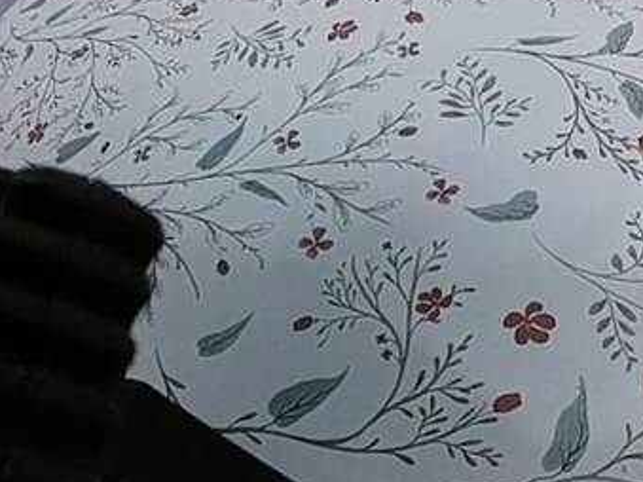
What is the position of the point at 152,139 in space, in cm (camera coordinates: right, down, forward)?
(-9.2, -5.6, 34.2)

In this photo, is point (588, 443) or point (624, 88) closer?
point (588, 443)

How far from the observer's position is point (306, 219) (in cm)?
27.2

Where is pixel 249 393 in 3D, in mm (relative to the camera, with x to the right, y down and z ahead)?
(-27, 56, 236)

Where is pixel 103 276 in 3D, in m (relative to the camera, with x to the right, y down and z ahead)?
(-0.016, 0.002, 0.046)

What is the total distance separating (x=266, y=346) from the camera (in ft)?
0.803

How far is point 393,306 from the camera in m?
0.235

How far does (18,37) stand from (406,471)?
48.9 centimetres

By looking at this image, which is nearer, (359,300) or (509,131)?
(359,300)

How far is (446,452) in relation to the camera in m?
0.198

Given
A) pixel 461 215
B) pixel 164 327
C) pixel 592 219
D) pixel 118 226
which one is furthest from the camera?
pixel 164 327

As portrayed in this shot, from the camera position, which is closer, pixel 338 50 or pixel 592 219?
pixel 592 219

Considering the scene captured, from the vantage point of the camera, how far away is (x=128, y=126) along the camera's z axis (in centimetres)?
35.8

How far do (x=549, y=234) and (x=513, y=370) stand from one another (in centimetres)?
5.5

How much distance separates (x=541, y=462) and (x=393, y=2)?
9.93 inches

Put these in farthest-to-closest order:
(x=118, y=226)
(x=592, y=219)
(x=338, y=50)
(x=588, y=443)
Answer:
(x=338, y=50), (x=592, y=219), (x=588, y=443), (x=118, y=226)

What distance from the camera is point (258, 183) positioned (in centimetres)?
29.3

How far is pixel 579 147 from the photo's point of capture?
0.245m

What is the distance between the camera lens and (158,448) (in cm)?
11.2

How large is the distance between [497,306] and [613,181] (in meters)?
0.070

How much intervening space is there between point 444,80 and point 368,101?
1.44 inches

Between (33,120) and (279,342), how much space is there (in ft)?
0.891

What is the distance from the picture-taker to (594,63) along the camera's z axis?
0.267m
